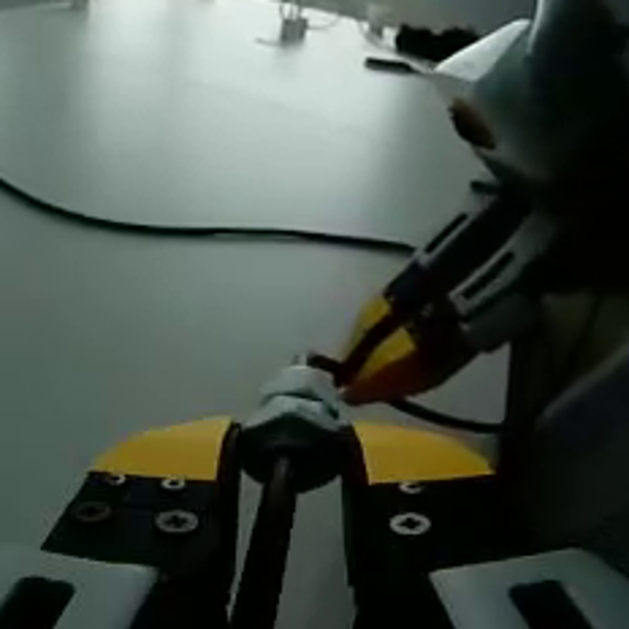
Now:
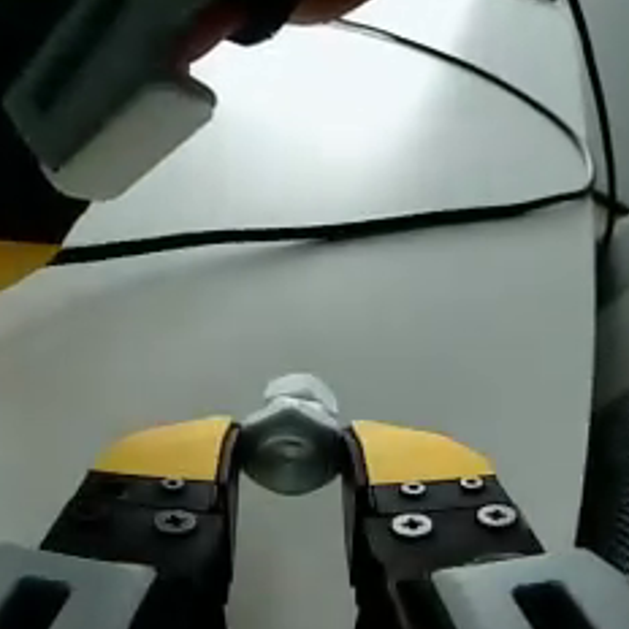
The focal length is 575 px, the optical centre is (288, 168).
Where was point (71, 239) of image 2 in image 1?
hidden
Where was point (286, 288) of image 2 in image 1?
hidden
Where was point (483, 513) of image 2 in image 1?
on the gripper
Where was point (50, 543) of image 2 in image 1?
on the gripper
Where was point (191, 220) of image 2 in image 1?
hidden
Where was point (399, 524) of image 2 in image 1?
on the gripper
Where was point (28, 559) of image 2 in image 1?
on the gripper
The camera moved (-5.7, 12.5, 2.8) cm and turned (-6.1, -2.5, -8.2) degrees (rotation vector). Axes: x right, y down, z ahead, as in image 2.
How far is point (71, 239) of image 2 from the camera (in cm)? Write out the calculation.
Same point in image 1: hidden, so can't triangulate
Estimated depth ~ 19.8 cm
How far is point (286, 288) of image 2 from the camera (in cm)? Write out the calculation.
Same point in image 1: hidden, so can't triangulate
Estimated depth ~ 21.2 cm
